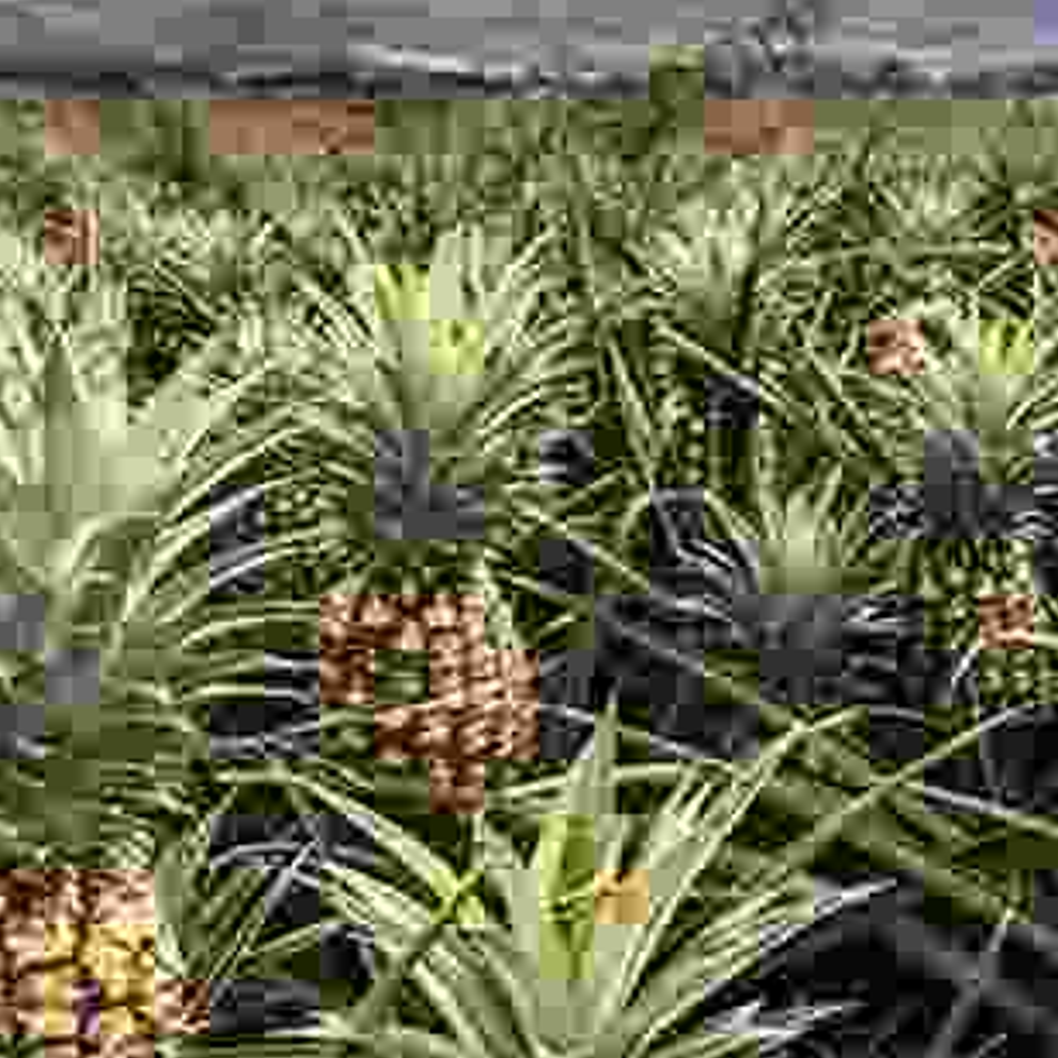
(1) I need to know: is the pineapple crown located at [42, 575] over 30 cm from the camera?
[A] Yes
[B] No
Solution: [A] Yes
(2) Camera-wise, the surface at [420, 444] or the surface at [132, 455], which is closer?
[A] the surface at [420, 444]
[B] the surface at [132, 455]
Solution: [B] the surface at [132, 455]
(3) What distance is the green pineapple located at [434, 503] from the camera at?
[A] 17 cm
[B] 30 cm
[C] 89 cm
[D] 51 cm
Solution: [C] 89 cm
